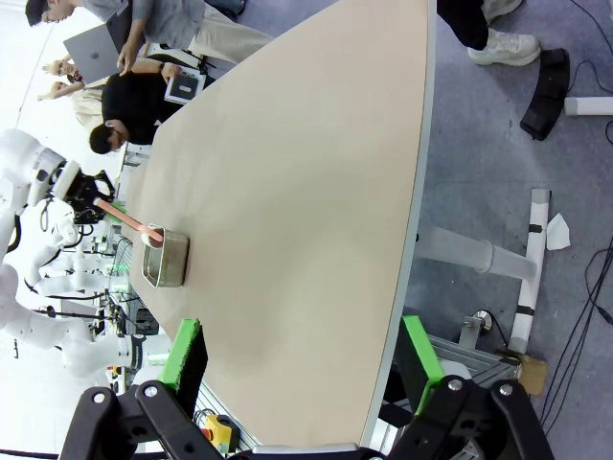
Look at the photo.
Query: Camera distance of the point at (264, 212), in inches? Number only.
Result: 18.2
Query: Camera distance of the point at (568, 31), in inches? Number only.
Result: 31.9
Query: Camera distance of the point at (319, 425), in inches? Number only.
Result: 12.7
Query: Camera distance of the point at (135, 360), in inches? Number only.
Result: 40.0
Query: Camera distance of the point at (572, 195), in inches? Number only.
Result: 33.0
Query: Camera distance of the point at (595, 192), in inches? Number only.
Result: 30.6
